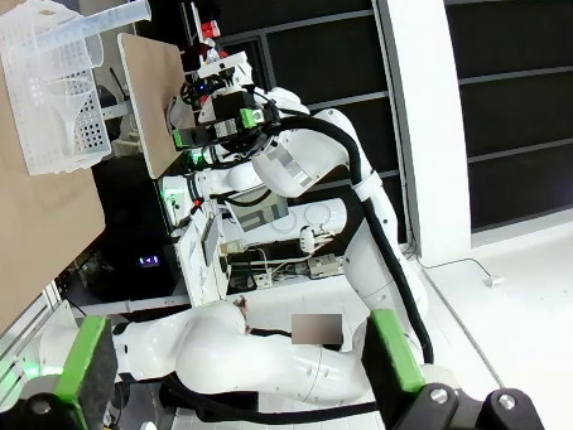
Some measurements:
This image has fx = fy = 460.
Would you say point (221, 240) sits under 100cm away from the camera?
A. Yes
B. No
B. No
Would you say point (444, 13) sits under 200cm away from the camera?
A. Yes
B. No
B. No
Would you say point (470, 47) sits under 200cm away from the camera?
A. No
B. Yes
A. No
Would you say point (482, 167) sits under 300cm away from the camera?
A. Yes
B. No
B. No
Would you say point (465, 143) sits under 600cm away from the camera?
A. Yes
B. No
A. Yes
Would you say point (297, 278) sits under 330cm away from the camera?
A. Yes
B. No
B. No
